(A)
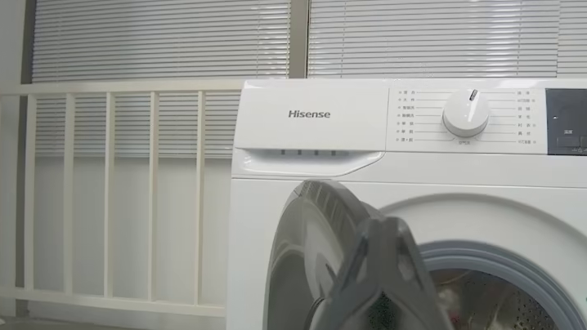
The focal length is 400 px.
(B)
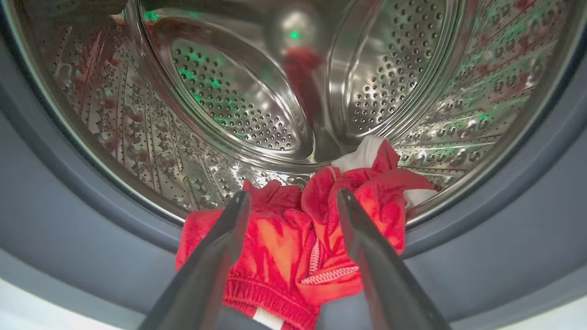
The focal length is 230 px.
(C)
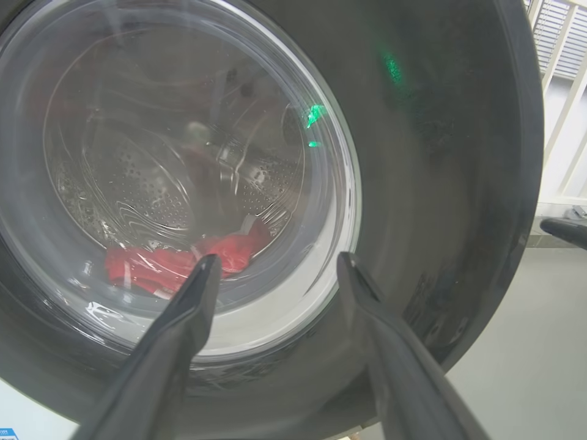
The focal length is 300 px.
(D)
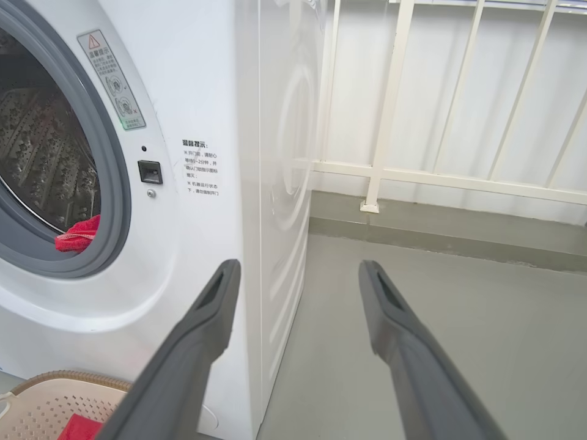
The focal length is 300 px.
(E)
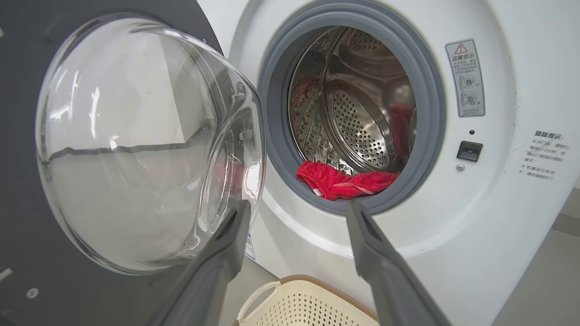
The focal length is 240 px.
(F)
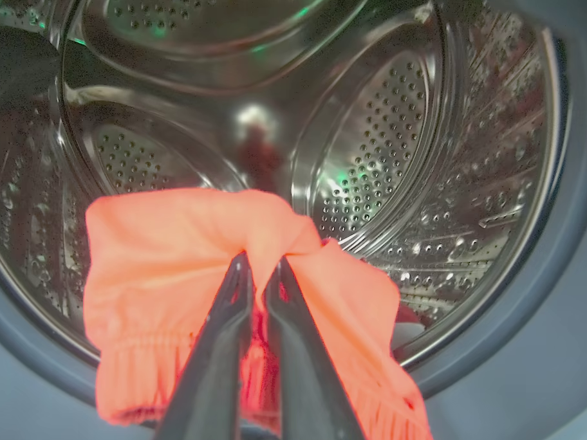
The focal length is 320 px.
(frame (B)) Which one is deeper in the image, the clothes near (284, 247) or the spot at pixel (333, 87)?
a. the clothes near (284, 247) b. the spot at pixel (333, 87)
b
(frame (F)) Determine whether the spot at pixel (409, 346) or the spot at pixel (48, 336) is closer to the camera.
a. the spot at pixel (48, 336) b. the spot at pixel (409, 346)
a
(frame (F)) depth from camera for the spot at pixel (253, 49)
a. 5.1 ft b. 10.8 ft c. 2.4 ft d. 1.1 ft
d
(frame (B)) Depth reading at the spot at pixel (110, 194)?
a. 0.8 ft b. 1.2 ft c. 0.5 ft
c
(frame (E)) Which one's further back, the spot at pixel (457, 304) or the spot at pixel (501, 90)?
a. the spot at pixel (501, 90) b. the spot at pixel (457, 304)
b
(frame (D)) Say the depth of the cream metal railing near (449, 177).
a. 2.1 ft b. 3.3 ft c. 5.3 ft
b
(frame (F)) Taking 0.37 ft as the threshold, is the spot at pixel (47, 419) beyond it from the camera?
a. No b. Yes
b
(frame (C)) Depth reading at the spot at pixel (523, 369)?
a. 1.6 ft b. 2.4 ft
b
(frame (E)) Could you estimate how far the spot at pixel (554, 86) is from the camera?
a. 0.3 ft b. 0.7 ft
b
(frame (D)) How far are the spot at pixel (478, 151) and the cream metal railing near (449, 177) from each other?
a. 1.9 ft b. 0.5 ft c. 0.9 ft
b
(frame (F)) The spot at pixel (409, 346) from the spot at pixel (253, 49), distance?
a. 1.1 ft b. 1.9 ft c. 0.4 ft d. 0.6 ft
a
